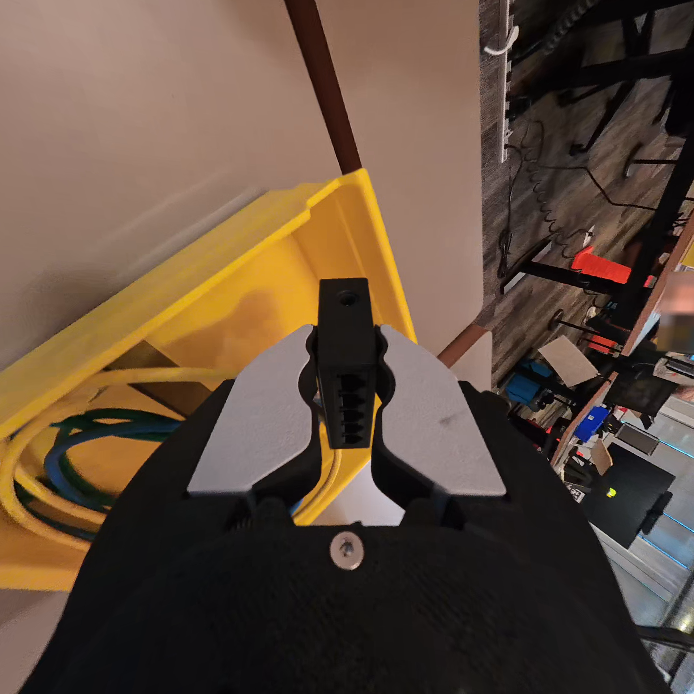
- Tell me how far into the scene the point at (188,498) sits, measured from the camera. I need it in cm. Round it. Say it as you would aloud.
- six centimetres
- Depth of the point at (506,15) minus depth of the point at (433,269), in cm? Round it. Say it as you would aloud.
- seventy centimetres
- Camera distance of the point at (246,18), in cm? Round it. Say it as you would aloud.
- sixteen centimetres
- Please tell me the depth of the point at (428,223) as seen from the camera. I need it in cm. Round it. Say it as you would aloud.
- thirty-two centimetres
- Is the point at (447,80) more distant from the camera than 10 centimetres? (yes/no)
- yes
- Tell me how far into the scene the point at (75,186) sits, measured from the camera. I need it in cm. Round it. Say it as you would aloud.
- fifteen centimetres
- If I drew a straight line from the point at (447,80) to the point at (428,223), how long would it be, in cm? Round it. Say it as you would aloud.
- twelve centimetres
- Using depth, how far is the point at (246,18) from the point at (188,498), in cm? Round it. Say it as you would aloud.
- twenty-four centimetres
